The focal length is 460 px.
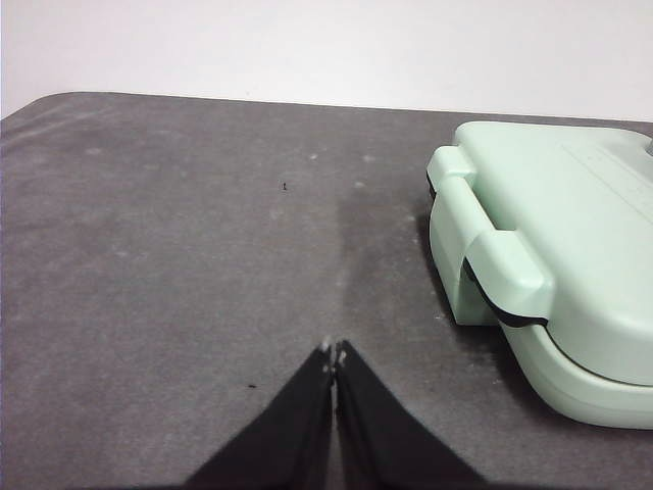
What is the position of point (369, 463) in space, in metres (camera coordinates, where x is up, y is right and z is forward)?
(-0.034, 0.006, 0.073)

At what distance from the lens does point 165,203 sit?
0.415 metres

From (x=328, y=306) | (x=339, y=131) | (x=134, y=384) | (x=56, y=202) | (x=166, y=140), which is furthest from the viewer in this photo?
(x=339, y=131)

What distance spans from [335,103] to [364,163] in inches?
8.55

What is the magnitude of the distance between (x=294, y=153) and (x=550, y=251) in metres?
0.353

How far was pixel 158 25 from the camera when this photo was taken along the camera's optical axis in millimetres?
628

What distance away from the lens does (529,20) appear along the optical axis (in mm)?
642

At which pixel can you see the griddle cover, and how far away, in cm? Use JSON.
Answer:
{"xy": [556, 256], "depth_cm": 22.7}

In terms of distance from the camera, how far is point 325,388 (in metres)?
0.100

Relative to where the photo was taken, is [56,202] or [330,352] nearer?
[330,352]

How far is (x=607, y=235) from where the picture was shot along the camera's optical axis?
24.1cm

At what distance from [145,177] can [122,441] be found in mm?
295

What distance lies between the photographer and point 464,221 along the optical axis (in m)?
0.282

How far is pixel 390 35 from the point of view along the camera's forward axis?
64.6 centimetres

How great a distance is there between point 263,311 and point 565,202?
0.644 ft

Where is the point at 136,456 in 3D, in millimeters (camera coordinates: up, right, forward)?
(-99, -92, 218)

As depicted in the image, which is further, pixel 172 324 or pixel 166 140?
pixel 166 140

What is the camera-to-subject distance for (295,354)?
0.276m
